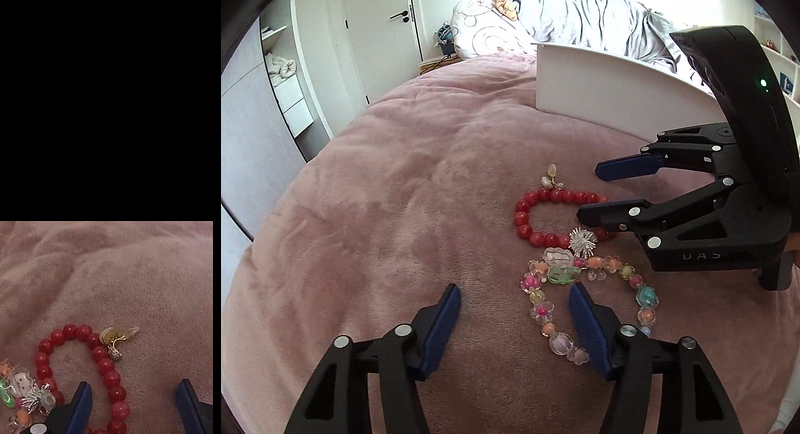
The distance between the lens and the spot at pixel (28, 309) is 6 in.
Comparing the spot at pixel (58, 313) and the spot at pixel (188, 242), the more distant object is the spot at pixel (188, 242).
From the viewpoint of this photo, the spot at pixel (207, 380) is 5 in away.
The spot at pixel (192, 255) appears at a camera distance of 7 in.
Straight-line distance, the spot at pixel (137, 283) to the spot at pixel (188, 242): 3 in.
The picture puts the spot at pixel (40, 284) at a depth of 7 in.
